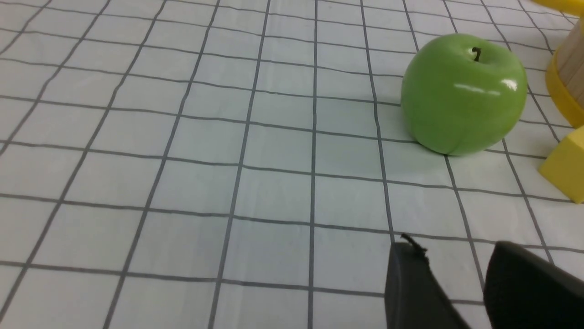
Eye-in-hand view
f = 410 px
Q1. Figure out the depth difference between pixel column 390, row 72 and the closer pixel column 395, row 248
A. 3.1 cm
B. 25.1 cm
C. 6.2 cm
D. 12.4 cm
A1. B

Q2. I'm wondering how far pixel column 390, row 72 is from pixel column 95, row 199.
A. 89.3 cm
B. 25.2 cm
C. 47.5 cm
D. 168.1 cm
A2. B

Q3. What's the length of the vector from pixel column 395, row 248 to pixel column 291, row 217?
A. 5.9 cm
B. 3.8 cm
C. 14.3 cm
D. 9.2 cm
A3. C

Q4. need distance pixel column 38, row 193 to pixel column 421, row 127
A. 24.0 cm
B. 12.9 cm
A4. A

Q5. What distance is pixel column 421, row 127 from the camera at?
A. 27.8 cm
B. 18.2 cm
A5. A

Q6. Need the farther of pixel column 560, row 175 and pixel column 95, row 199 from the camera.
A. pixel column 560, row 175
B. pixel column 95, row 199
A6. A

